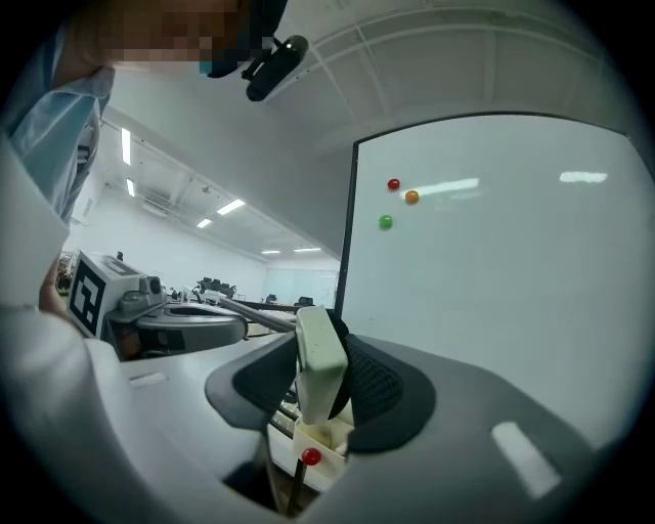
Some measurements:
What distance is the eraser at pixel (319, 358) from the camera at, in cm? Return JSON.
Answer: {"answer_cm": 9.1}
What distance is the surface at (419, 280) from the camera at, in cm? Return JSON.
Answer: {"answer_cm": 25.7}
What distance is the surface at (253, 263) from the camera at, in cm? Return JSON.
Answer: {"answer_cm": 527.8}
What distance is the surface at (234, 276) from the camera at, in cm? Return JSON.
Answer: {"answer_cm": 480.1}
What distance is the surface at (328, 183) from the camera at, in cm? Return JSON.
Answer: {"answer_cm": 262.8}
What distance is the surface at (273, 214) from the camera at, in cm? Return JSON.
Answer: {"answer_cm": 194.9}
